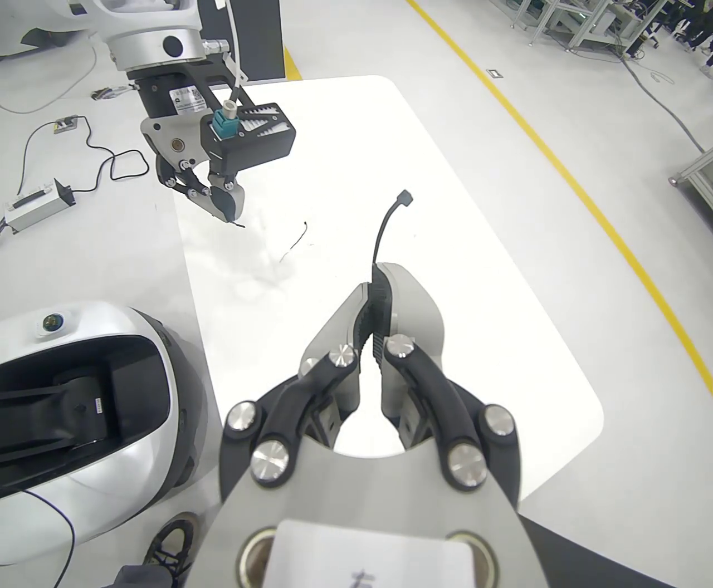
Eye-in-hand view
<question>Roughly how far is the point at (420, 61) from the point at (327, 337) in the actual scene? (Unit: meters) Digits only.</question>
<answer>2.71</answer>
<question>Tell me the distance between the camera and the point at (533, 200). (Unit: meters) Digits only.</question>
<answer>1.67</answer>
<question>Judging from the image, how far is the point at (533, 200) from the point at (584, 298)? (Unit: meters) Digits only.</question>
<answer>0.65</answer>
<question>Calculate the distance from the point at (653, 296) to the point at (216, 148). (Unit: meters) Digits only.</question>
<answer>2.25</answer>
